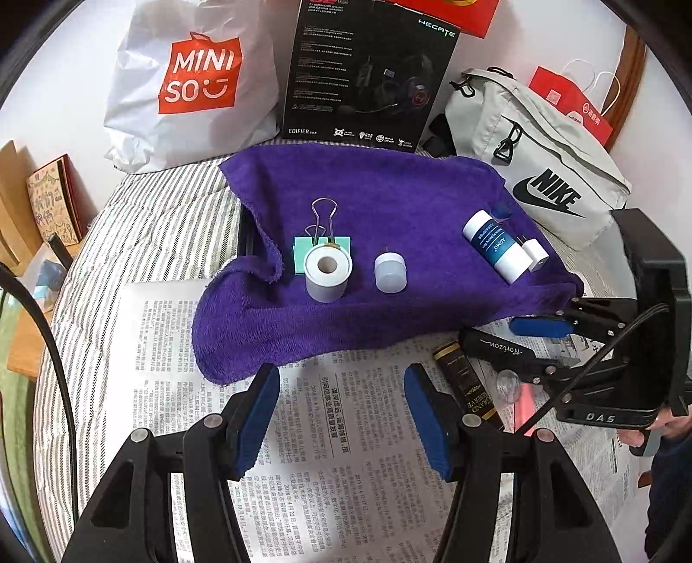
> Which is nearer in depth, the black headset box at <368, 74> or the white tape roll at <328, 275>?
the white tape roll
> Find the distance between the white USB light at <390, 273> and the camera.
about 18.1 cm
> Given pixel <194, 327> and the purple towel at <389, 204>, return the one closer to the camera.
pixel <194, 327>
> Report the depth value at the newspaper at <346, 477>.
about 12.5 cm
